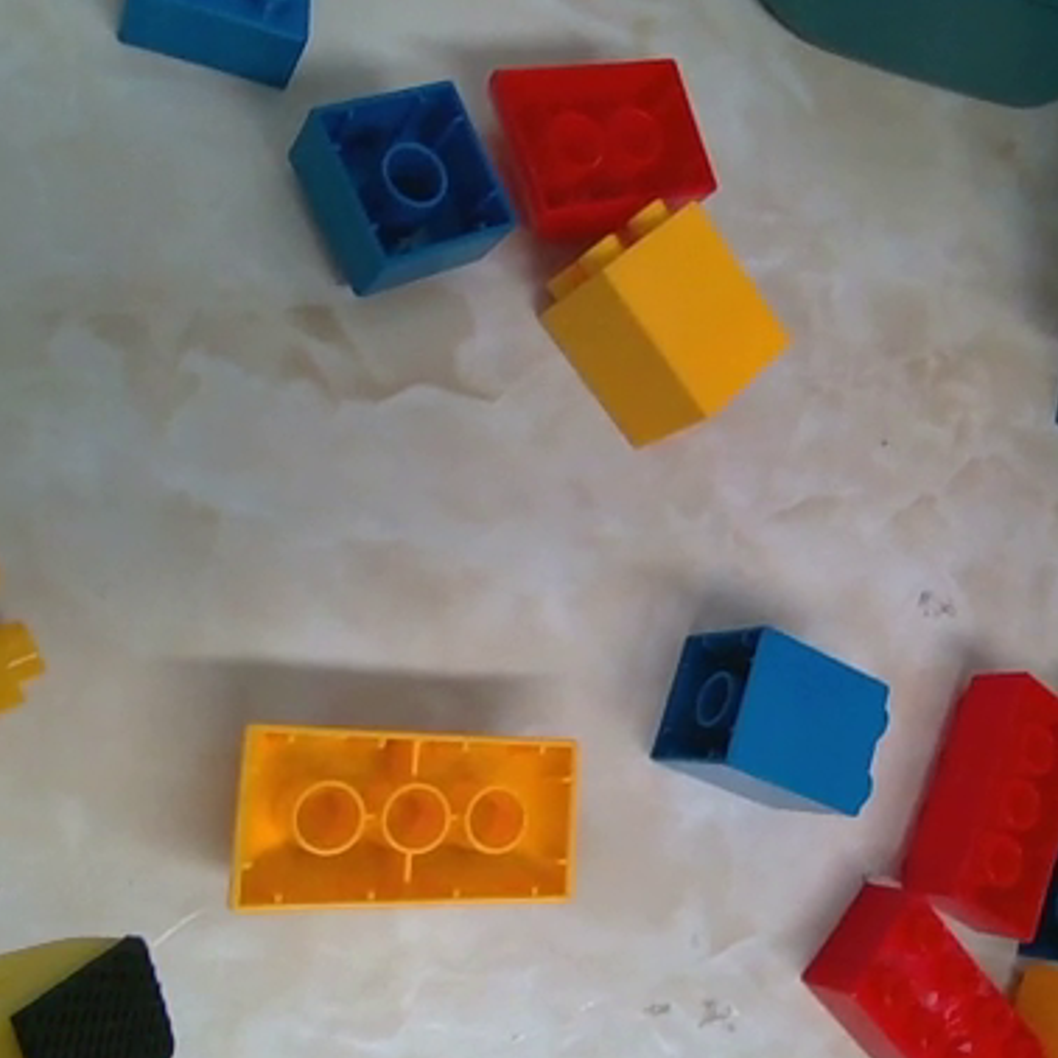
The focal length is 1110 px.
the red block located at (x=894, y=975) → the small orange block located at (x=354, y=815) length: 13.8 cm
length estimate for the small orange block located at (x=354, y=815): 6.2 cm
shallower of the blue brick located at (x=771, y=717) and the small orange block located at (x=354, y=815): the small orange block
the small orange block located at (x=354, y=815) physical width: 3.1 cm
